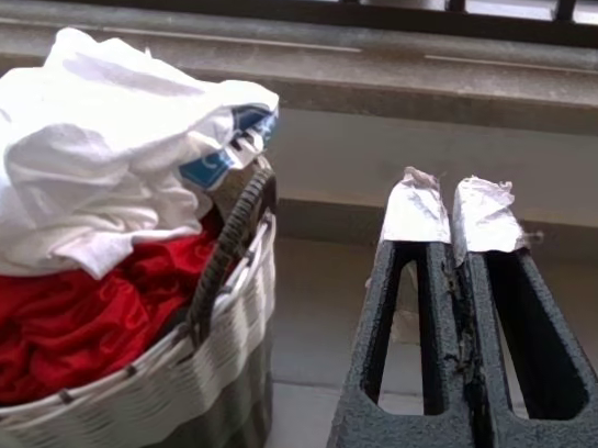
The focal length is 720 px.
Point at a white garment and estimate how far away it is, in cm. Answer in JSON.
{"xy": [93, 144], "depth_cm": 47.8}
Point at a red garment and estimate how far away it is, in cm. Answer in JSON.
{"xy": [25, 336], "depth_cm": 48.6}
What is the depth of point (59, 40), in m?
0.526
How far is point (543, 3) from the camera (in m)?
0.885
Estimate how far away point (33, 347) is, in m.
0.492
